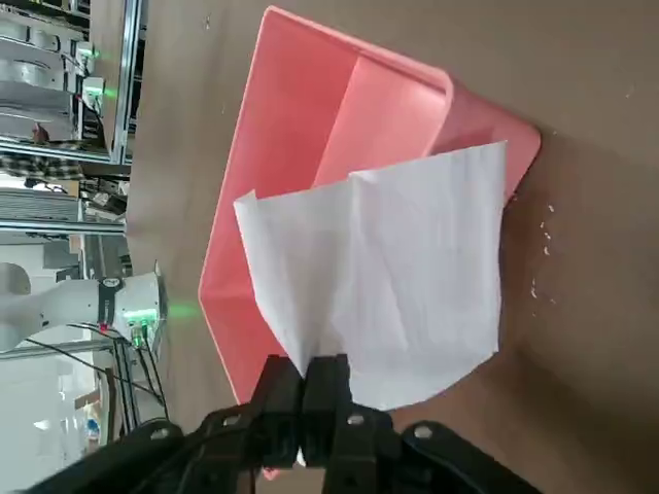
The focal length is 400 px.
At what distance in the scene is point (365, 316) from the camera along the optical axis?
15.6 centimetres

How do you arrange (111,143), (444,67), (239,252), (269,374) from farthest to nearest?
(111,143) → (239,252) → (444,67) → (269,374)

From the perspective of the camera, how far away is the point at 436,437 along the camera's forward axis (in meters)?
0.096

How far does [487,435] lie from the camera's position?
0.273 metres

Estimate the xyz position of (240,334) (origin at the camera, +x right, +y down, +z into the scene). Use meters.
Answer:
(-0.102, 0.093, 0.440)

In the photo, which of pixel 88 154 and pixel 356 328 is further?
pixel 88 154

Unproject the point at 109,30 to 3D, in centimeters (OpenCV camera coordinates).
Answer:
(-130.4, -129.3, 230.6)

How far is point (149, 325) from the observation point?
1036 mm

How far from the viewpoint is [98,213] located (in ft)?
15.475

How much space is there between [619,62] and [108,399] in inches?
83.40

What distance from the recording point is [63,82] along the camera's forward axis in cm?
231.5

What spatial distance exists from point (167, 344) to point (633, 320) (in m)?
1.028

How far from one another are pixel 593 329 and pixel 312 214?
181 mm

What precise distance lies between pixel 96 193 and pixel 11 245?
1.043 metres

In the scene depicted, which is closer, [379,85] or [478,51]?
[478,51]

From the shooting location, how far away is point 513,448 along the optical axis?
257 millimetres

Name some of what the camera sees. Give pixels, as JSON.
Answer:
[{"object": "tissue", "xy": [396, 274]}]

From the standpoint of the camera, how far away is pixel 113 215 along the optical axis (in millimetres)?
4793
